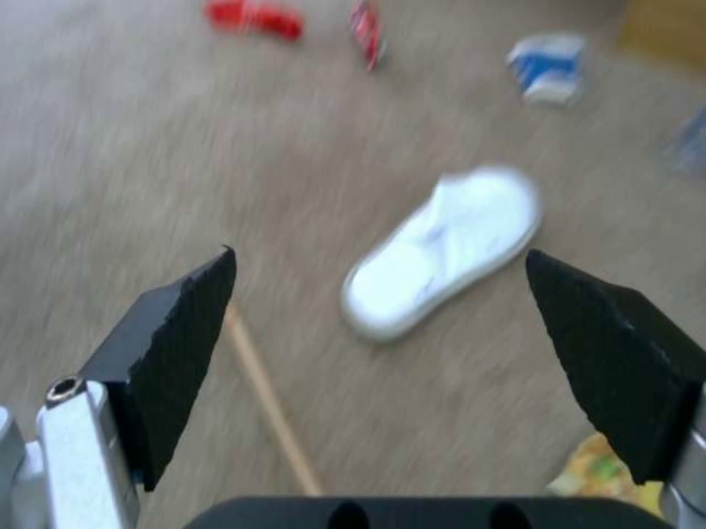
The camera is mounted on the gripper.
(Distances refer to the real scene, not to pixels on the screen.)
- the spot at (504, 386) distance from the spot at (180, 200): 0.408 metres
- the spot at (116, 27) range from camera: 0.734 metres
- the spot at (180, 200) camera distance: 0.450 metres
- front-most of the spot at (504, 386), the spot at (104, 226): the spot at (504, 386)
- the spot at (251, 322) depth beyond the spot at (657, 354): 0.278 metres
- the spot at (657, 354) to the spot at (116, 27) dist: 0.951 metres
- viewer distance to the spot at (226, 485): 0.277 metres
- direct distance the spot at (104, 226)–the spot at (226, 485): 0.309 metres
